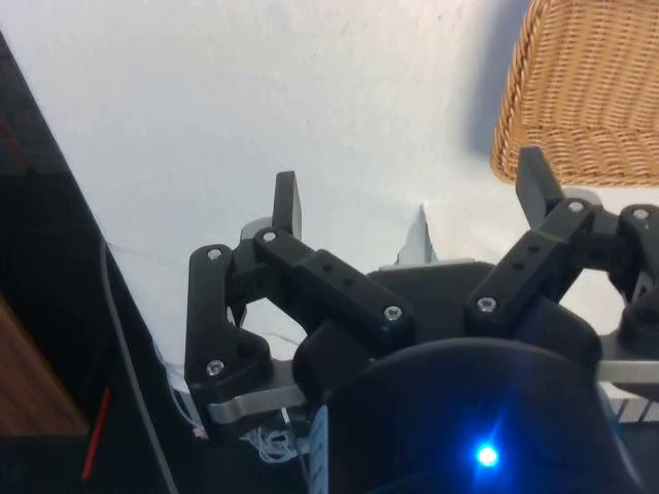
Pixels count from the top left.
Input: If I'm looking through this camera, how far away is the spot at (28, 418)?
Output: 1.058 metres.
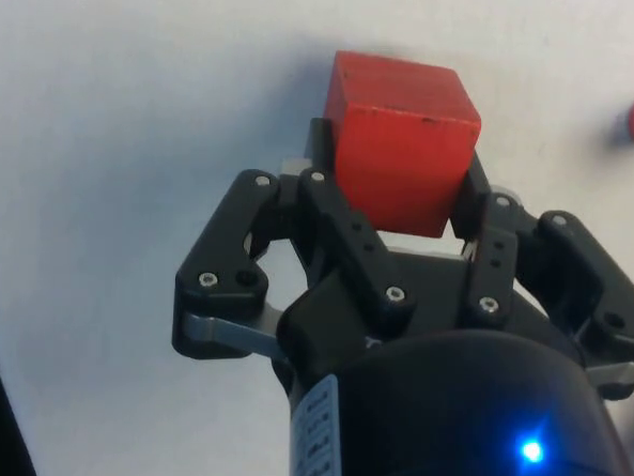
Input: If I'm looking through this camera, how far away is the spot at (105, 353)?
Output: 0.389 metres.
